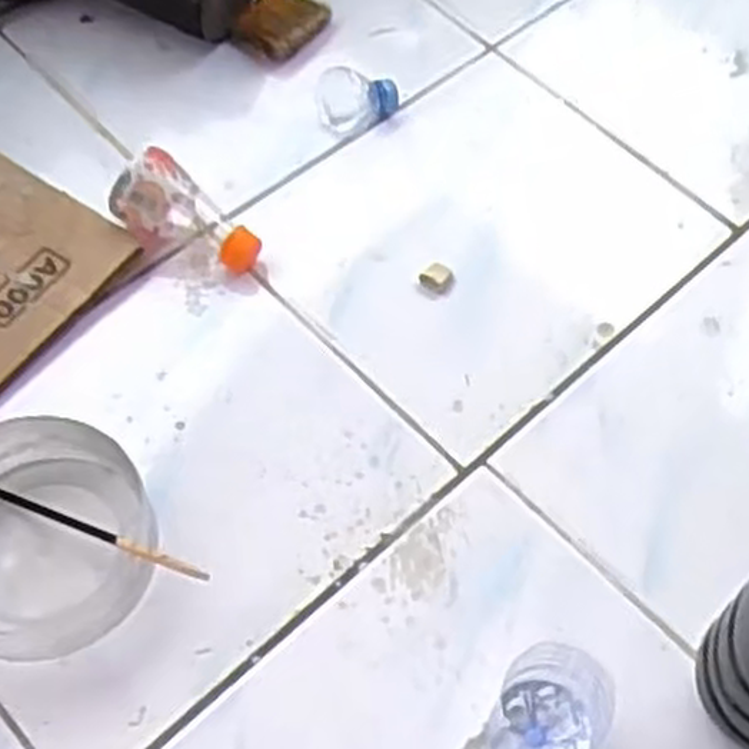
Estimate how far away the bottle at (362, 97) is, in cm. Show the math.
Edges: (316, 101), (399, 101)
Real size: about 6.6 cm
Size in the image = 399 - 316 = 83 px
Focal length: about 1110 px
Depth = focal length * real size / size in the image = 1110 * 6.6 / 83 = 88.3 cm
